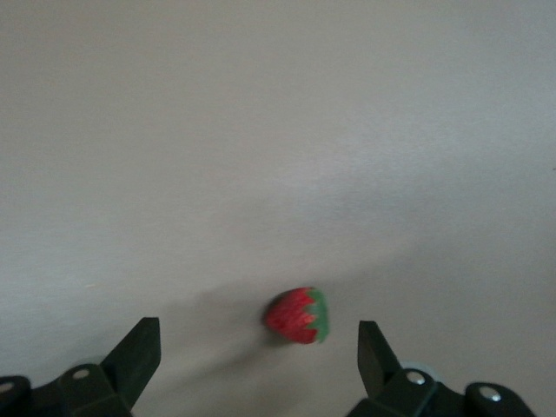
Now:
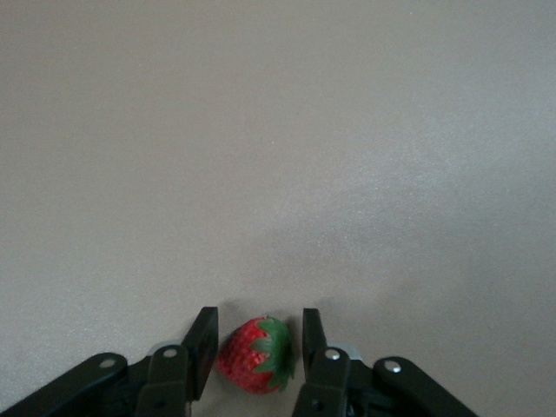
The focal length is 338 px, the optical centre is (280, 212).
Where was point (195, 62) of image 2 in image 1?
[266, 60]
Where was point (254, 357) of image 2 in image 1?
[305, 317]
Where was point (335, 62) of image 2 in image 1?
[385, 77]
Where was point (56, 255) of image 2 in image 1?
[142, 219]
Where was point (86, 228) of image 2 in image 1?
[167, 198]
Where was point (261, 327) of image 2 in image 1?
[309, 295]
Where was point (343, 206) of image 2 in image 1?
[376, 206]
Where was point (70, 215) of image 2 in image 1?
[154, 186]
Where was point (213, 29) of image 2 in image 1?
[284, 30]
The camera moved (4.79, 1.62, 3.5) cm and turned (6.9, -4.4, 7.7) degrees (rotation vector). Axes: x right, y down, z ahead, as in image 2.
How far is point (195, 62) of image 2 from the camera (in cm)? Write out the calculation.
Match in image 1: (266, 60)
Lens distortion: small
With the camera's turn undone = (266, 60) rotated by (-6.9, 4.4, -7.7) degrees = (275, 108)
Disparity in x = 275 - 195 = 80 px
Pixels from centre = 275 - 280 = -5 px
Depth = (focal length * move right - pixels from centre * move ahead) / disparity = (338 * 4.79 - (-5) * 3.5) / 80 = (1619.02 - (-17.5)) / 80 = 1636.52 / 80 = 20.5 cm
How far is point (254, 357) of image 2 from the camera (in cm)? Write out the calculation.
Match in image 1: (305, 317)
Lens distortion: small
With the camera's turn undone = (305, 317) rotated by (-6.9, 4.4, -7.7) degrees = (351, 358)
Disparity in x = 351 - 254 = 97 px
Pixels from centre = 351 - 280 = 71 px
Depth = (focal length * move right - pixels from centre * move ahead) / disparity = (338 * 4.79 - 71 * 3.5) / 97 = (1619.02 - 248.5) / 97 = 1370.52 / 97 = 14.1 cm
